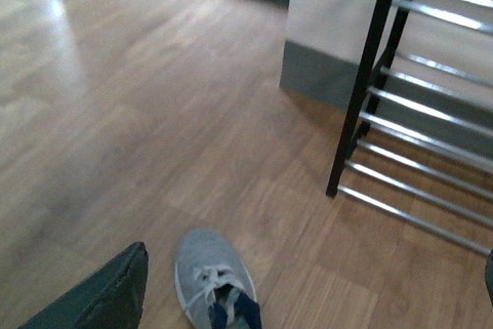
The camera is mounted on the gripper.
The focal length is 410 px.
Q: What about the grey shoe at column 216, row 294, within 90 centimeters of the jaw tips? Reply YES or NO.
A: YES.
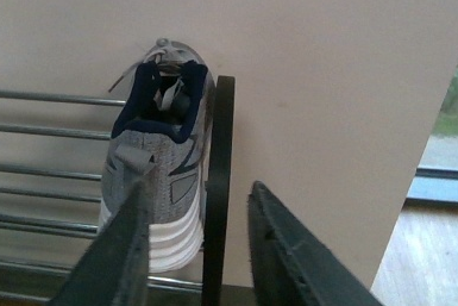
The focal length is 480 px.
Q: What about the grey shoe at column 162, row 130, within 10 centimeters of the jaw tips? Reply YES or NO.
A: NO.
